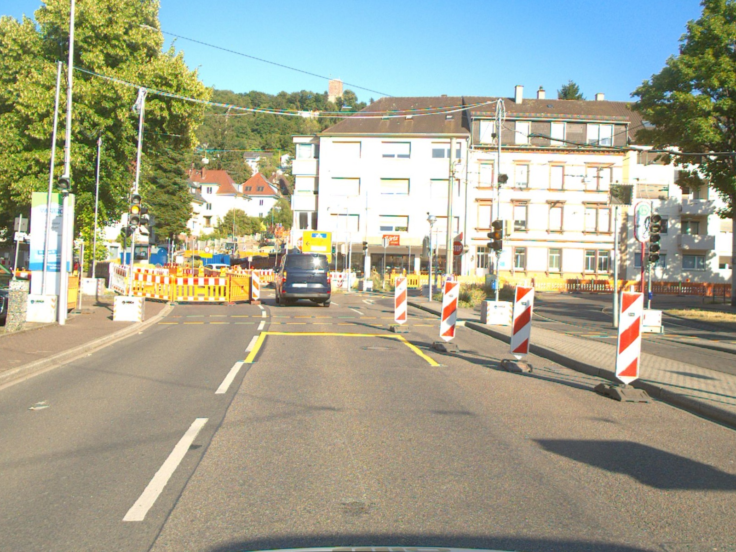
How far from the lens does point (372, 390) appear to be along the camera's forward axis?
9305mm

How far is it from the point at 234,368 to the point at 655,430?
6040mm

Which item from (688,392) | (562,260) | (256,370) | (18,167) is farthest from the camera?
(562,260)

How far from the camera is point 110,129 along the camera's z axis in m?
29.0

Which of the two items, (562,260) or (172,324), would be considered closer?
(172,324)

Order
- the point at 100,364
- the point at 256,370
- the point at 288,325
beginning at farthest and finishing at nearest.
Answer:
the point at 288,325 → the point at 100,364 → the point at 256,370

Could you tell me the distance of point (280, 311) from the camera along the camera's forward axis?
24990mm

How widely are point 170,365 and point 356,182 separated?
5305 centimetres

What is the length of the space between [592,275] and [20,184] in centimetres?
4334

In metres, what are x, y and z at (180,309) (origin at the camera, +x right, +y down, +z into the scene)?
(-6.52, 1.11, 25.67)

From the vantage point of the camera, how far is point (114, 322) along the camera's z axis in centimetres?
1853

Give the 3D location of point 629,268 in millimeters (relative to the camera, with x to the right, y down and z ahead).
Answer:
(21722, -584, 62202)

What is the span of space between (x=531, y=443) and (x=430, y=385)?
121 inches

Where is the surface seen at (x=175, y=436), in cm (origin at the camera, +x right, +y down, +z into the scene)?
(-175, 139, 669)

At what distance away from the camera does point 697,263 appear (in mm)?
62888

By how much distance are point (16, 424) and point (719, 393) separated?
7880 millimetres

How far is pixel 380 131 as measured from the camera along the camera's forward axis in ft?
208

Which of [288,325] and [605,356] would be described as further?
[288,325]

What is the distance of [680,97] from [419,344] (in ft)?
51.8

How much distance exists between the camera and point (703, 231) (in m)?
63.4

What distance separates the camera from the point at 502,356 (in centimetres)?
1362

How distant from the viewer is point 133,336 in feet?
53.8

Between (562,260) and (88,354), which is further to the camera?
(562,260)
